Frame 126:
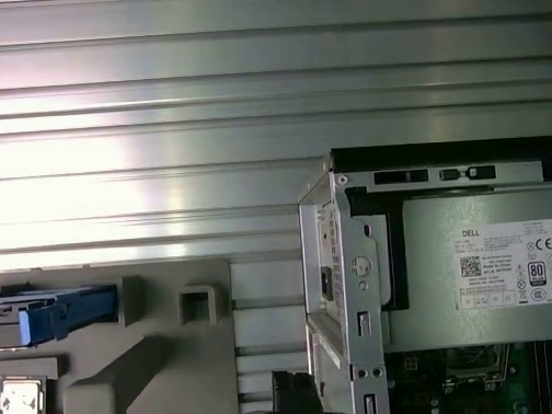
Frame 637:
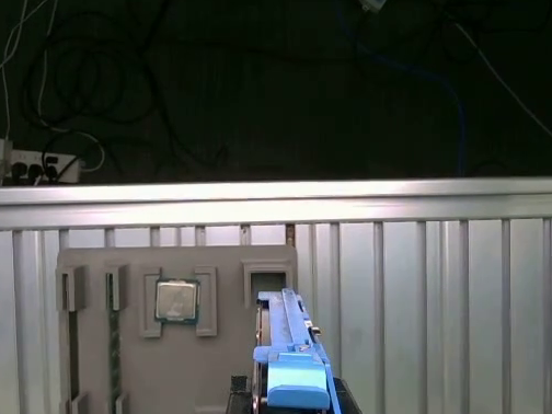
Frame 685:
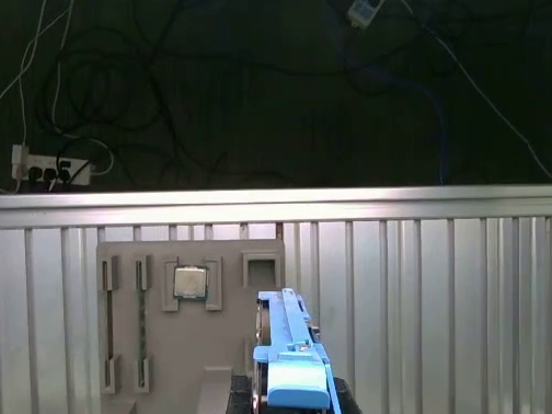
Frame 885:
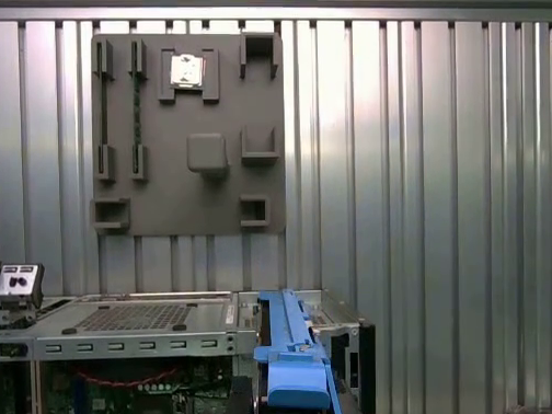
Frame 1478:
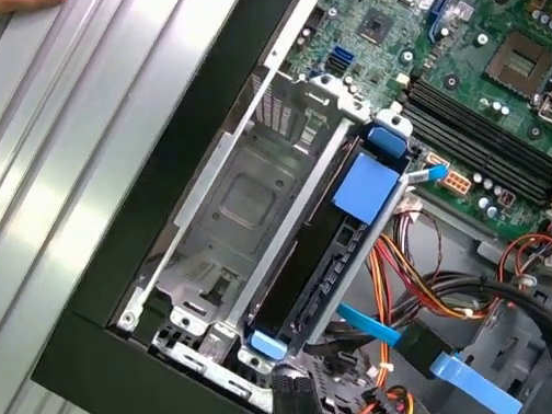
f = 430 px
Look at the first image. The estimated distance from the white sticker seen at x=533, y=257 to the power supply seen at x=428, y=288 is 6 centimeters.
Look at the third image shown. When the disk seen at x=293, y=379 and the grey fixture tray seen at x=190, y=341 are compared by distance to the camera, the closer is the disk.
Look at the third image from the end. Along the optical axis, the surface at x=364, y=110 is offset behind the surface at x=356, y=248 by 86 centimeters.
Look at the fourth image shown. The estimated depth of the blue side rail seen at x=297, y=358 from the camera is 13 centimeters.
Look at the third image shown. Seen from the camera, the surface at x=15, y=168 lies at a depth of 124 centimeters.
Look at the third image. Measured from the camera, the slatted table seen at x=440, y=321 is 50 centimeters away.
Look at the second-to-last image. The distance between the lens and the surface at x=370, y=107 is 49 centimeters.
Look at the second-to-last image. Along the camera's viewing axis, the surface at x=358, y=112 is 49 centimeters out.
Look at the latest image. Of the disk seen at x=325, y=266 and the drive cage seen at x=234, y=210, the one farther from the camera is the drive cage.
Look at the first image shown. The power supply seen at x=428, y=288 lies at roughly 22 centimeters from the camera.
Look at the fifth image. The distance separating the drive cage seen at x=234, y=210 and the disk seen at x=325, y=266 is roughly 16 centimeters.
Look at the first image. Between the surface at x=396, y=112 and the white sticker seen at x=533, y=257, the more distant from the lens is the surface at x=396, y=112.
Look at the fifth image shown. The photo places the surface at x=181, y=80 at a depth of 35 centimeters.
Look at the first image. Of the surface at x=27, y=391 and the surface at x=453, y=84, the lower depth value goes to the surface at x=27, y=391.
